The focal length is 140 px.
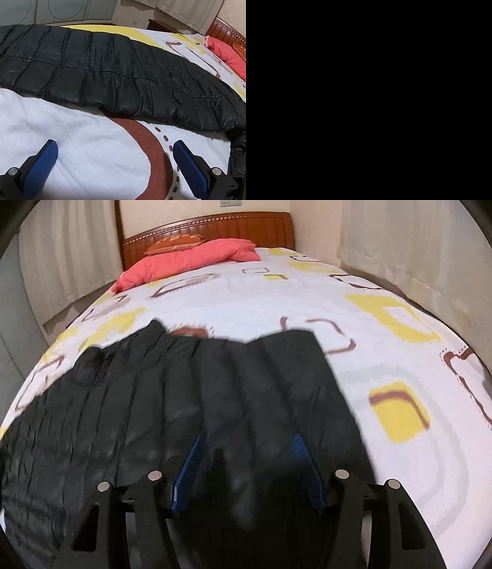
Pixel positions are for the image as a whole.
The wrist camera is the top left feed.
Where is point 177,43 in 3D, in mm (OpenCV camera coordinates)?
(223, -230, 505)

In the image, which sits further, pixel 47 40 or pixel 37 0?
pixel 37 0

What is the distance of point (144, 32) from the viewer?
16.85 inches

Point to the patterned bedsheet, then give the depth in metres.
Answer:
(2, 119), 0.090 metres

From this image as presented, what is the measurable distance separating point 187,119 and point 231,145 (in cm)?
12.6

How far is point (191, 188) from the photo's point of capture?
0.071 meters

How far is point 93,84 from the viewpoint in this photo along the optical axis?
0.473ft

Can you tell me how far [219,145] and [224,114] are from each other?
0.153ft

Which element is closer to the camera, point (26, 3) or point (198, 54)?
point (198, 54)

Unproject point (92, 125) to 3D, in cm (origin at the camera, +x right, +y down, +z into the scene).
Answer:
(-2.8, 2.3, 12.3)

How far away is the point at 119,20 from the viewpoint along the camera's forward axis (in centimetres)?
211.7

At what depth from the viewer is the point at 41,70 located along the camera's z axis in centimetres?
14.0

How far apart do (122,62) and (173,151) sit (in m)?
0.126

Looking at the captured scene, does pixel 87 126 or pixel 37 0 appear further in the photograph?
pixel 37 0

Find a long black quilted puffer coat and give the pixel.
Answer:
[98, 74]

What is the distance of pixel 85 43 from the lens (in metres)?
0.191

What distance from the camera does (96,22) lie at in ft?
6.513

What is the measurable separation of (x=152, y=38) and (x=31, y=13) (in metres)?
1.570

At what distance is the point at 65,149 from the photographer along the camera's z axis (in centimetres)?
9.9
